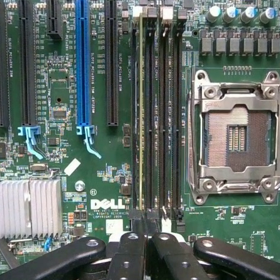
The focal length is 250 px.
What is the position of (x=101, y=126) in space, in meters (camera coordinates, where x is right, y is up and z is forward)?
(-0.030, 0.011, 0.188)

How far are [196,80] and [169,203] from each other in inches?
3.80

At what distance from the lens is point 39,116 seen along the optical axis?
18.4cm

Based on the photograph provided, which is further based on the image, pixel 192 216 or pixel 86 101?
pixel 192 216

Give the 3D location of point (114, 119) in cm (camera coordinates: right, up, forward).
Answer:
(-1.9, 1.5, 18.4)

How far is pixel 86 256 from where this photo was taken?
0.089 meters

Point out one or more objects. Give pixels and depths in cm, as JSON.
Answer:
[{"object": "thin pale-green strip", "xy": [141, 112], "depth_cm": 17.4}]

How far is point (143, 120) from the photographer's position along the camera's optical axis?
0.189 m

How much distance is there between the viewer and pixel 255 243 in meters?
0.205

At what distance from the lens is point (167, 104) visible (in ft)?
0.621

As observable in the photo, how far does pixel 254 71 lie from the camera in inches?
7.67

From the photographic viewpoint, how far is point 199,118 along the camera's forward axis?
192mm

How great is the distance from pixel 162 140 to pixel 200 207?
2.45 inches

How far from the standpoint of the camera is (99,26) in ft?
0.602

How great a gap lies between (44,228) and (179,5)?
196mm

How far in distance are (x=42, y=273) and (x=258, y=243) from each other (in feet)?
0.612
